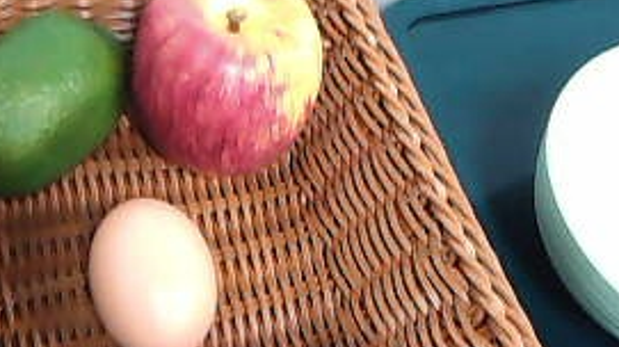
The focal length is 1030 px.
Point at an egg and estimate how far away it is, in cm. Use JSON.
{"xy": [154, 272], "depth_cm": 34.7}
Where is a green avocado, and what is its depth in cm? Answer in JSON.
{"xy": [35, 101], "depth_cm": 36.1}
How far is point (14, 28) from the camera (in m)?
0.377
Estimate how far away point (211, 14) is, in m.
0.368
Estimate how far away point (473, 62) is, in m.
0.471
